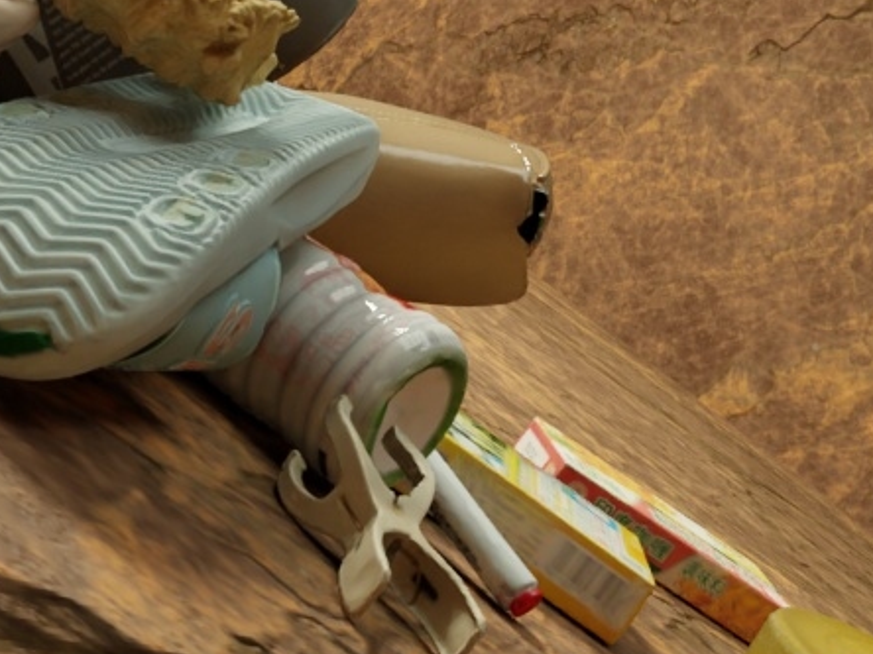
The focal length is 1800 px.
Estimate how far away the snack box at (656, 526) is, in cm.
93.6
